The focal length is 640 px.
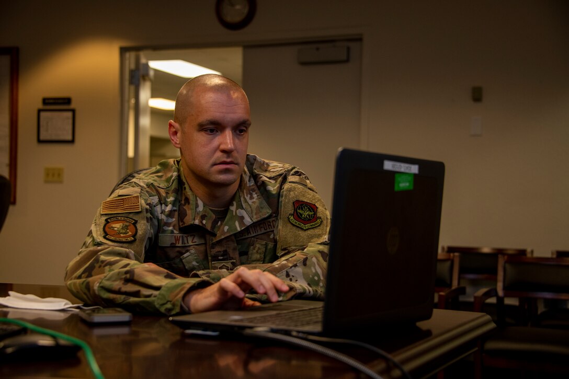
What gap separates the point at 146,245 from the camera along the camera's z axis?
5.52 ft

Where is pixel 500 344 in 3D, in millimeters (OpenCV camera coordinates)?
(869, 623, 2578)

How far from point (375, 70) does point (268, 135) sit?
922mm

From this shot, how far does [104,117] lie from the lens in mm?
5098

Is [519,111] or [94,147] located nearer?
[519,111]

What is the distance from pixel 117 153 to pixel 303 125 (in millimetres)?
1515

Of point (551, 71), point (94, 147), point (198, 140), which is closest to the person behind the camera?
point (198, 140)

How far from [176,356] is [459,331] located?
50 cm

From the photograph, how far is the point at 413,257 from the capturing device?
3.31 feet

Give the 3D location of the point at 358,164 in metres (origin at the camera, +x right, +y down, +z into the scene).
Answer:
(0.10, -0.03, 0.83)

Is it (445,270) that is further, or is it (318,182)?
(318,182)

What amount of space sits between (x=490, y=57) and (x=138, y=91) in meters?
2.68

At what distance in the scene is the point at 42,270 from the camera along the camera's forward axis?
518 cm

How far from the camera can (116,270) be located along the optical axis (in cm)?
128

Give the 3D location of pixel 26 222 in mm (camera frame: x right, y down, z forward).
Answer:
(-2106, 269, 5234)

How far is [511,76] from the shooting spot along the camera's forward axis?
4207 millimetres

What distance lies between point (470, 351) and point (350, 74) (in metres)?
3.67

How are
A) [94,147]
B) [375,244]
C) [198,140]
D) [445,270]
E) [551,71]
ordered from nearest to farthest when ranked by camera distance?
[375,244]
[198,140]
[445,270]
[551,71]
[94,147]

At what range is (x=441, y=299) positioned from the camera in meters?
2.65

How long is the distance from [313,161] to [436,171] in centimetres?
361

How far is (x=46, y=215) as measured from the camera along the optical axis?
5.19 metres

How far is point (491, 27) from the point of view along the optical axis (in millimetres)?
4242

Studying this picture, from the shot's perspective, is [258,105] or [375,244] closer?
[375,244]
